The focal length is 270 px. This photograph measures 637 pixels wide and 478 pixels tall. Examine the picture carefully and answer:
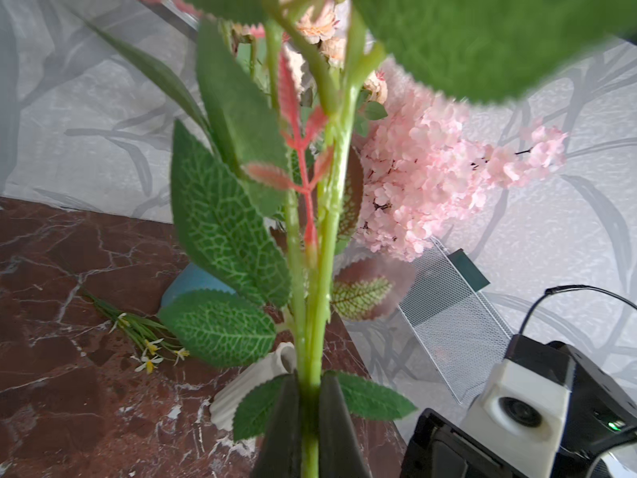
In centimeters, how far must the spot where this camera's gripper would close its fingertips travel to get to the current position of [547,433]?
14.3

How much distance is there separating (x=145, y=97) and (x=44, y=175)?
21.2 centimetres

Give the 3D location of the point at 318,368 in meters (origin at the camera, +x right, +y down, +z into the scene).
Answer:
(0.000, 0.039, 0.087)

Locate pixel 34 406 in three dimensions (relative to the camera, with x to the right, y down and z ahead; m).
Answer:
(-0.334, 0.183, 0.304)

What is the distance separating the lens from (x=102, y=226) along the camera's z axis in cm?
49.5

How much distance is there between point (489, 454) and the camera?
0.188 m

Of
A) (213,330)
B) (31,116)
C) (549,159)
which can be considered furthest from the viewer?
(549,159)

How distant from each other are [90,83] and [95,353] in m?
0.370

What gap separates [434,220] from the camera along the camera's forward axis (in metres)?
0.548

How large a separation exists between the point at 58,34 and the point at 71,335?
0.375 metres

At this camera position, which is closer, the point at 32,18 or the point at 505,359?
the point at 505,359

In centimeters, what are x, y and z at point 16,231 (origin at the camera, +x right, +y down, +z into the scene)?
(-46.1, -1.1, 39.4)

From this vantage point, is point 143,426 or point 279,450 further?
point 143,426

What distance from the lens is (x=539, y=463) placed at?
0.170 metres

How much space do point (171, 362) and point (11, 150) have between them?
15.43 inches

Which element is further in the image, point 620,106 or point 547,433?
point 620,106

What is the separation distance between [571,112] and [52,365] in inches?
43.26

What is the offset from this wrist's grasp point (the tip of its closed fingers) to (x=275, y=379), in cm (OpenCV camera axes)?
(-1.3, -0.2, 0.2)

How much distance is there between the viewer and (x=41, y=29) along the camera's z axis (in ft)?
1.055

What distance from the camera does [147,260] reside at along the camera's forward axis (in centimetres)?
52.0

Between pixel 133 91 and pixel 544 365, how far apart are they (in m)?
0.578

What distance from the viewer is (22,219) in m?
0.408

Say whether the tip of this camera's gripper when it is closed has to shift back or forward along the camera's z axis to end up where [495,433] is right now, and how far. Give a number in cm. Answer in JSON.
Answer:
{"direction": "forward", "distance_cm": 8.8}

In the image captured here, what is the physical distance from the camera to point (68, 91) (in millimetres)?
378

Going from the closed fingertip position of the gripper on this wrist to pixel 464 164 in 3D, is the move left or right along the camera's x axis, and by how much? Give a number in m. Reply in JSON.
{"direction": "right", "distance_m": 0.250}

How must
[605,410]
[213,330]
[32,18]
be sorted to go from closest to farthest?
[213,330] < [605,410] < [32,18]

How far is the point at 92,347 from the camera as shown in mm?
376
